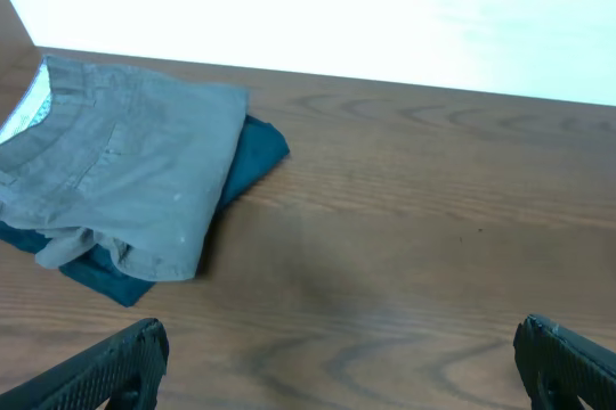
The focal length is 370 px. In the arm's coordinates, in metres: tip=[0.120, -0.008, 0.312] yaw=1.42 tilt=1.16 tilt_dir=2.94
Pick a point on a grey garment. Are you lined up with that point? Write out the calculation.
Grey garment: at (105, 178)
Going straight down, the gripper lands: below the image
Gap right in the image ≈ -0.238 m
Gap up in the image ≈ 0.249 m
Image right, in the arm's axes = (cos(yaw), sin(yaw)) = (cos(1.42), sin(1.42)) = (0.150, 0.989)
Image up, in the arm's axes = (-sin(yaw), cos(yaw)) = (-0.989, 0.150)
Move = gap right * image right + gap up * image up = -0.238 * (0.150, 0.989) + 0.249 * (-0.989, 0.150) = (-0.282, -0.198) m
Goal = tip + move = (0.120, -0.008) + (-0.282, -0.198) = (-0.162, -0.206) m
Length of the move = sqrt((-0.282)^2 + (-0.198)^2) = 0.345 m
Lined up (within 0.02 m)? 0.345 >= 0.02, so no
